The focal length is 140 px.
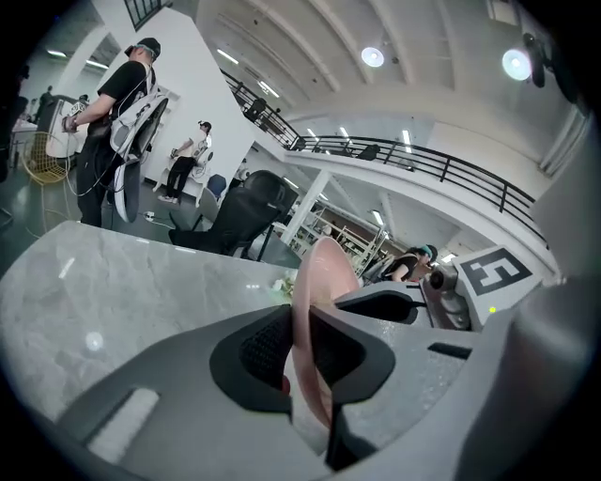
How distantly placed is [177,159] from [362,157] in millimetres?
4233

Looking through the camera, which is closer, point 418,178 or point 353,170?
point 418,178

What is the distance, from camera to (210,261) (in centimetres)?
48.0

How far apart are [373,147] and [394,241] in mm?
3667

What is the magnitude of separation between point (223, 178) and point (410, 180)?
3.95 metres

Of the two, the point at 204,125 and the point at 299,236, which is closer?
the point at 204,125

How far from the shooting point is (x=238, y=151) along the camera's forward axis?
2.92 metres

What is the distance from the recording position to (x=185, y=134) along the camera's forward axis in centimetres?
197.7

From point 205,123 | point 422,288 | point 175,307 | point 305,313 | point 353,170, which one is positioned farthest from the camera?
point 353,170

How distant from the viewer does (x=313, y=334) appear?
0.292 feet

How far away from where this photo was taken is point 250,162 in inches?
183.67

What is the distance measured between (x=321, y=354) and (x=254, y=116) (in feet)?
18.99

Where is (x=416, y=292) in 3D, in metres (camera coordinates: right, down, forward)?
(0.126, 0.060, 0.120)

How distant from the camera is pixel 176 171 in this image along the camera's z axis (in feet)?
6.59

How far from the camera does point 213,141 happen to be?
2.43 m

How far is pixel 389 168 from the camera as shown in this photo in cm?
249.1

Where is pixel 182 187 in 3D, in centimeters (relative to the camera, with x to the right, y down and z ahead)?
(-227.5, -97.0, 223.5)

